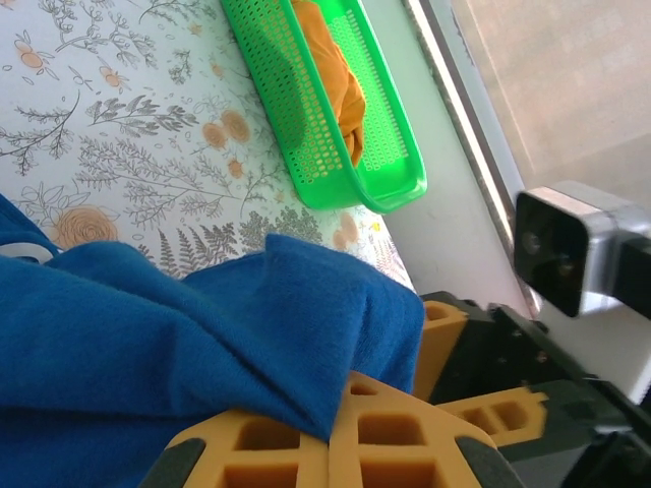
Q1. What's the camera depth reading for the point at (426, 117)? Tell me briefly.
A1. Close to 724 millimetres.

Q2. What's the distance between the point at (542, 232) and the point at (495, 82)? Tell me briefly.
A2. 596 millimetres

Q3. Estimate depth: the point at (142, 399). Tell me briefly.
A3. Approximately 88 millimetres.

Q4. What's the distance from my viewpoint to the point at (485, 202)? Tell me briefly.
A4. 734 millimetres from the camera.

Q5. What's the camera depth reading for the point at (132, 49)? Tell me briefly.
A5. Approximately 354 millimetres.

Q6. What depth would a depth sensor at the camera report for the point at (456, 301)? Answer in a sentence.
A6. It's roughly 187 millimetres from the lens.

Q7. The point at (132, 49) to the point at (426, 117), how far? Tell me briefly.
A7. Close to 519 millimetres.

